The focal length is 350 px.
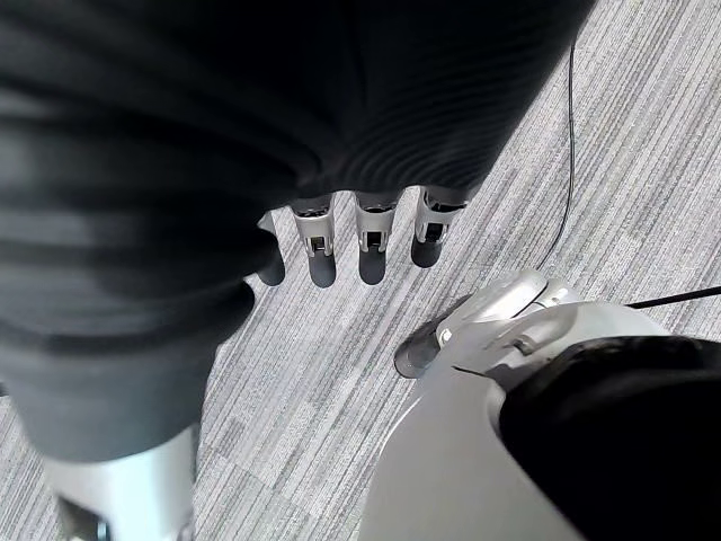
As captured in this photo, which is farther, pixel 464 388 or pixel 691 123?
pixel 691 123

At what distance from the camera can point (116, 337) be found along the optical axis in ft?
0.20

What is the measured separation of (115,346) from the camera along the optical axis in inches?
2.41

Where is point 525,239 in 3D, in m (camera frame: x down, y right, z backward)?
(-0.076, 0.289, -0.567)

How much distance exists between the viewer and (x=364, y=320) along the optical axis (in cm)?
57.2

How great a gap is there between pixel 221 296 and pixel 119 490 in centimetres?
5.0

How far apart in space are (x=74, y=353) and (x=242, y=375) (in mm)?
557

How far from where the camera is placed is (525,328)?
0.18m

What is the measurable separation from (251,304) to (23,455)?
80.8 cm

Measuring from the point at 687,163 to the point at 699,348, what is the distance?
2.219 feet

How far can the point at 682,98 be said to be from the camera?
0.55 metres

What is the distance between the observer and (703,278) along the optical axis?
56.1 cm

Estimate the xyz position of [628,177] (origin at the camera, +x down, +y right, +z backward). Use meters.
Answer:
(-0.174, 0.450, -0.563)

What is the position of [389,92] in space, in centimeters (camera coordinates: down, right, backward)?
(-3.3, 0.8, -6.0)

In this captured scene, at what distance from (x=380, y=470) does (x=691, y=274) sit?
0.68 meters

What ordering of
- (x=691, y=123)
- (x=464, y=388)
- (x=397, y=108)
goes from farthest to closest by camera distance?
(x=691, y=123) → (x=464, y=388) → (x=397, y=108)

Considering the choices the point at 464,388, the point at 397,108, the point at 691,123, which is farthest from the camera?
the point at 691,123

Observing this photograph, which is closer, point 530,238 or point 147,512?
point 147,512

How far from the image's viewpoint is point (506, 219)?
568 millimetres

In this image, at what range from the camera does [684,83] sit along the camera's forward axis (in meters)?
0.56

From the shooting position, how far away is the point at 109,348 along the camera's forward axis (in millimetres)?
61

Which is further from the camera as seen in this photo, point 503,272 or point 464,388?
point 503,272

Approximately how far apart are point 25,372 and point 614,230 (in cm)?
70.6
